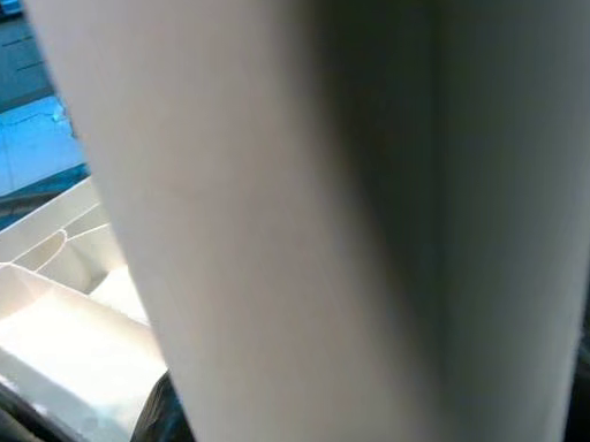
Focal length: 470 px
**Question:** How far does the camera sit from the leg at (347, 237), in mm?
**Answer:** about 42 millimeters

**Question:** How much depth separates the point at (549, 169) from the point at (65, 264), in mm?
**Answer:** about 265 millimeters

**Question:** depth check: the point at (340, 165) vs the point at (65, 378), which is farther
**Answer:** the point at (65, 378)

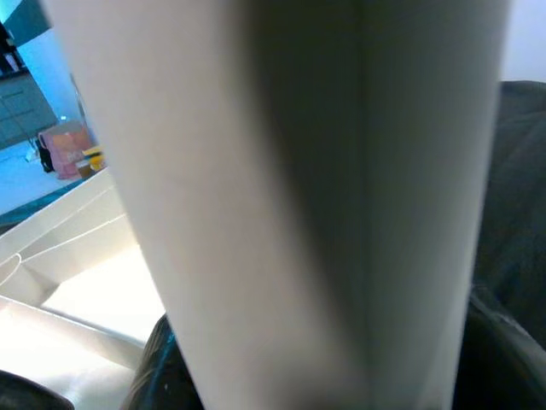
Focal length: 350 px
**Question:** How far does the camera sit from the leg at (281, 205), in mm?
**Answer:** about 43 millimeters

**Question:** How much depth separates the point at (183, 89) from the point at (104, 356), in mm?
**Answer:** about 188 millimeters

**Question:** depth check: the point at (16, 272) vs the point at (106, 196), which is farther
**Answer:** the point at (106, 196)

